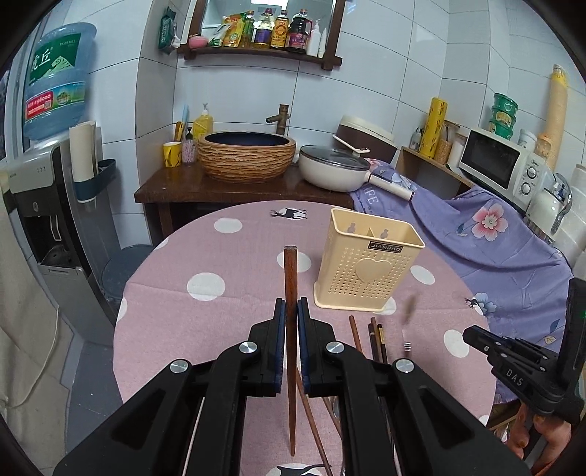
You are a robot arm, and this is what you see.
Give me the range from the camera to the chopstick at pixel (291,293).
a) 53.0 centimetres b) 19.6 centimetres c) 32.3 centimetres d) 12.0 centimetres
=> d) 12.0 centimetres
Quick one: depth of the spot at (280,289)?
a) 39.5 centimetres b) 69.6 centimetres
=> a) 39.5 centimetres
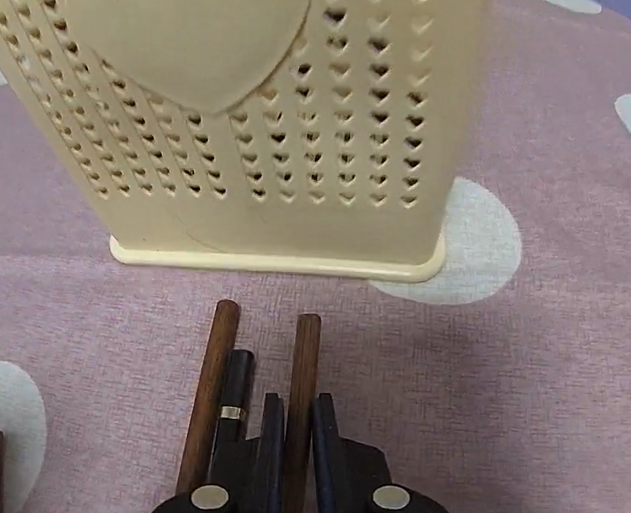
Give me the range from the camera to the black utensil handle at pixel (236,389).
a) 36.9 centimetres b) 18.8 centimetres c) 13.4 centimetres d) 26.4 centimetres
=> c) 13.4 centimetres
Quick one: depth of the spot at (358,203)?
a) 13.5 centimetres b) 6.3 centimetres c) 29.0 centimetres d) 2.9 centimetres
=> a) 13.5 centimetres
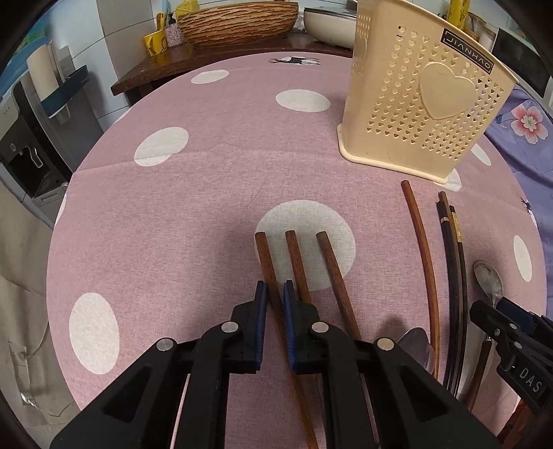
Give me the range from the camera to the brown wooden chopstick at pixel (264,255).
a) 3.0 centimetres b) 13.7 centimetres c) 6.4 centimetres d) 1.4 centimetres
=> b) 13.7 centimetres
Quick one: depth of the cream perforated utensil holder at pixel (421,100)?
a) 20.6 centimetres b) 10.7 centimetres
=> b) 10.7 centimetres
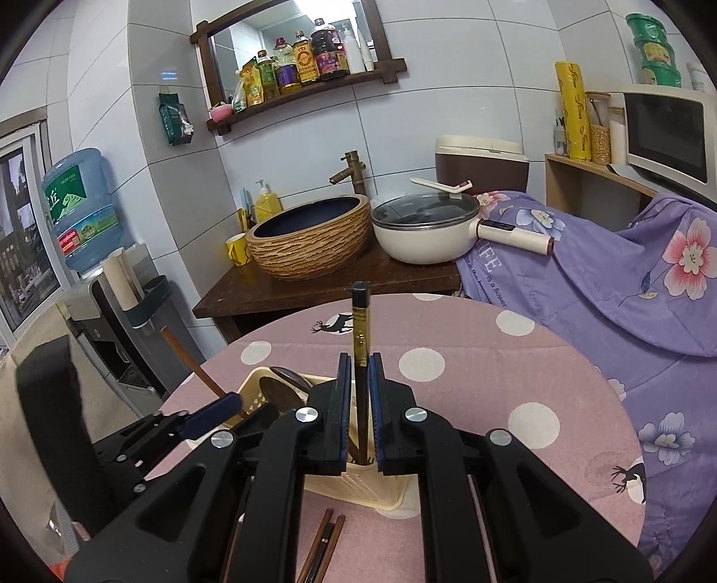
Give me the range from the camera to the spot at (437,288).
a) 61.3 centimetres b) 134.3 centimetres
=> a) 61.3 centimetres
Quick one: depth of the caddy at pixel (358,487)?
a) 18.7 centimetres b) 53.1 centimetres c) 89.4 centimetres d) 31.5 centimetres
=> a) 18.7 centimetres
